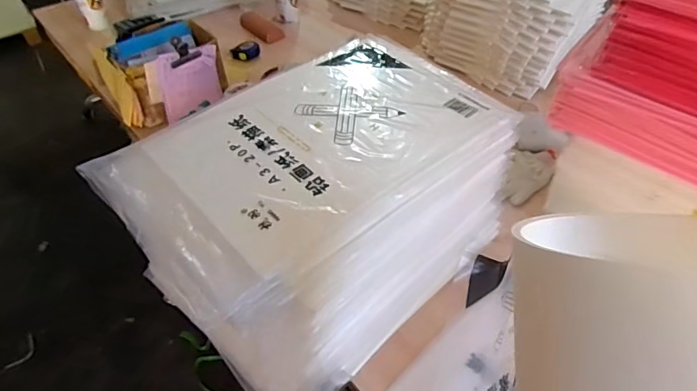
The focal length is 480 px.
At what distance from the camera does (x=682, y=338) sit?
0.23 meters

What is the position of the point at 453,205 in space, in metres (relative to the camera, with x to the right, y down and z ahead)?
(0.160, 0.015, 0.714)

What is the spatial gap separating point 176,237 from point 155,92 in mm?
643

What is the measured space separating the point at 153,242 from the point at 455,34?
3.023ft

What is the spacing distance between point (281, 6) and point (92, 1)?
506mm

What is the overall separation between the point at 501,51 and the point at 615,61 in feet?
1.84

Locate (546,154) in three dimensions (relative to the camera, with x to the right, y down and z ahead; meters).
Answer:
(0.439, -0.092, 1.027)

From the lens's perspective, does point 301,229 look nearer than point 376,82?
Yes

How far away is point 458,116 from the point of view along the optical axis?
674 millimetres

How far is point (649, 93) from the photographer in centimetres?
61.2

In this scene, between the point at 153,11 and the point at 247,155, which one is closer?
the point at 247,155

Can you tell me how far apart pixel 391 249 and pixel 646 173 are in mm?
411

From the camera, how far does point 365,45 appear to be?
80.9 centimetres

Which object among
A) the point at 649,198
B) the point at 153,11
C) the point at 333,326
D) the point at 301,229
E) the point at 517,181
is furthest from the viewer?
the point at 153,11

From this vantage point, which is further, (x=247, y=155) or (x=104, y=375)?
(x=104, y=375)

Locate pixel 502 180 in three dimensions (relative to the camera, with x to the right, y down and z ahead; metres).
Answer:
(0.264, -0.026, 0.798)

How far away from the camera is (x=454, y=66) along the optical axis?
1.25 metres

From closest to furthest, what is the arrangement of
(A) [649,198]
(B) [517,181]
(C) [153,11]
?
(A) [649,198], (B) [517,181], (C) [153,11]

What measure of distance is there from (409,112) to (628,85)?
303mm

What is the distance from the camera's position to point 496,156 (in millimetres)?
728

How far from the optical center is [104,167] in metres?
0.63

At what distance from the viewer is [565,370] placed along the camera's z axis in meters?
0.29

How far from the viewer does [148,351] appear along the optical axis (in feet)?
5.12
